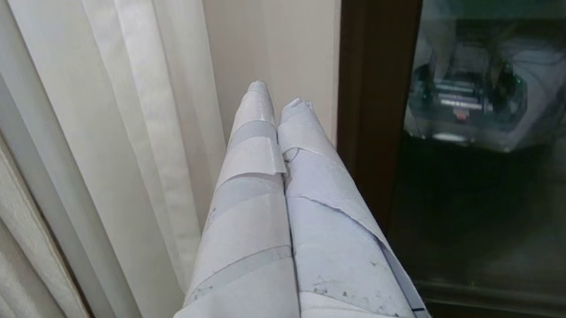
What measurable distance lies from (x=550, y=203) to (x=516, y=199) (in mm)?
59

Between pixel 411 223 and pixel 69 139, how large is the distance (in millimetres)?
698

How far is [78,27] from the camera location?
37.0cm

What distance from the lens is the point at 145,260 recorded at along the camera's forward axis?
0.589 metres

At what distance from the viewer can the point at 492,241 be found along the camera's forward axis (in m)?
0.929

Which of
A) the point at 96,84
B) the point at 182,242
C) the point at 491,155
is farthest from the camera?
the point at 491,155

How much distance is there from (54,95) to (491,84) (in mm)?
609

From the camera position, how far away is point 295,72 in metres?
0.604

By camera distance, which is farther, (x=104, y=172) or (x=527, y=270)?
(x=527, y=270)

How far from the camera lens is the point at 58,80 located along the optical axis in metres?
0.392

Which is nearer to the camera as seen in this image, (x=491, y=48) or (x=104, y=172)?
(x=104, y=172)

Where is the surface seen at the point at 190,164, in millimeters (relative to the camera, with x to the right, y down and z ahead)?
(-110, 7, 511)

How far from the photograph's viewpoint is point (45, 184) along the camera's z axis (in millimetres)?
500

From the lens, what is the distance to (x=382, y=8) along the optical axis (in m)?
0.614

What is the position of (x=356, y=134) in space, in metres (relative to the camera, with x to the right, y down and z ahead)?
(0.122, -0.040, 0.760)

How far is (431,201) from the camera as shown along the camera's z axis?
0.873m

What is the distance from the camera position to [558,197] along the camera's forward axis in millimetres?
834

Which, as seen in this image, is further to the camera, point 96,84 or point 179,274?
point 179,274

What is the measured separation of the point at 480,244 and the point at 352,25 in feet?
1.849

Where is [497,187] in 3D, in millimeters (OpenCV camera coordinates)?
(383, 52, 832)

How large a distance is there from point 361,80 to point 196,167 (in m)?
0.311

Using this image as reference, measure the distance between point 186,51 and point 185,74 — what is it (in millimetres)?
26

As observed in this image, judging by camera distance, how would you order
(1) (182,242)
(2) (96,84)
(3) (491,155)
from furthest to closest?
(3) (491,155) → (1) (182,242) → (2) (96,84)
